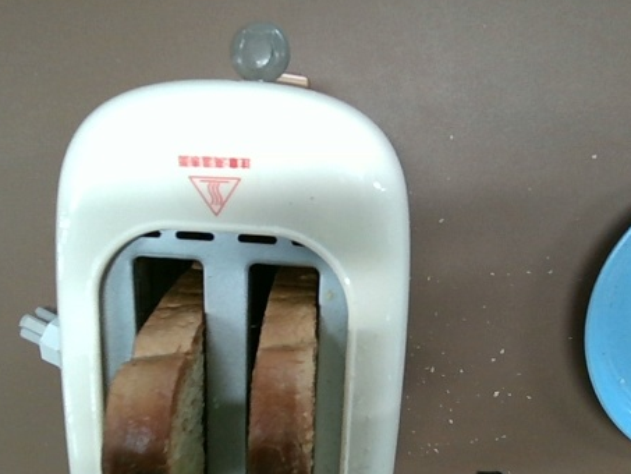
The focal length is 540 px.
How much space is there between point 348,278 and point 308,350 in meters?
0.031

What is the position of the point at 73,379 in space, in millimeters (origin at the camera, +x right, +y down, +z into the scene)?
(-89, 53, 201)

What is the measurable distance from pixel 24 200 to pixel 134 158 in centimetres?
21.9

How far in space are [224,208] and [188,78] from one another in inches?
7.23

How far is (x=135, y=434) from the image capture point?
15.8cm

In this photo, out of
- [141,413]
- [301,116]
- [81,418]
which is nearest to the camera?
[141,413]

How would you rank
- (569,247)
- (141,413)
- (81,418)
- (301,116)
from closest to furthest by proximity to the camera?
(141,413) → (301,116) → (81,418) → (569,247)

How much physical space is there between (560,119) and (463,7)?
8.7cm

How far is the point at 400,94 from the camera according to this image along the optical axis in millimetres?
329

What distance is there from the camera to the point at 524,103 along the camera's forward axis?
32.2 centimetres

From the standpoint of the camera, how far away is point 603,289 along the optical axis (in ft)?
1.031

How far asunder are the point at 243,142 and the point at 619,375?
0.290 m

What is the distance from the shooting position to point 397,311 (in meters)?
0.189

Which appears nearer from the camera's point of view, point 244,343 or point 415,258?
point 244,343

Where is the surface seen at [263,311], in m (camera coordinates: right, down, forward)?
(-0.019, 0.029, 0.207)

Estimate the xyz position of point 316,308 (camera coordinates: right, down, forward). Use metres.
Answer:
(0.001, 0.026, 0.192)

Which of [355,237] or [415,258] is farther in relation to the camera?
[415,258]

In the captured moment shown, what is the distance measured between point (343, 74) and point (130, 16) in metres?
0.131

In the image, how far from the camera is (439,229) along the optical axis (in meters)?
0.338

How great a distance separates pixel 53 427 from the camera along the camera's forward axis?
0.385m

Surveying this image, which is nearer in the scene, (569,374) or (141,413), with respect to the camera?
(141,413)

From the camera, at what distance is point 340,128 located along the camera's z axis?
182mm

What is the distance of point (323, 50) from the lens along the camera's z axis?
1.083 feet
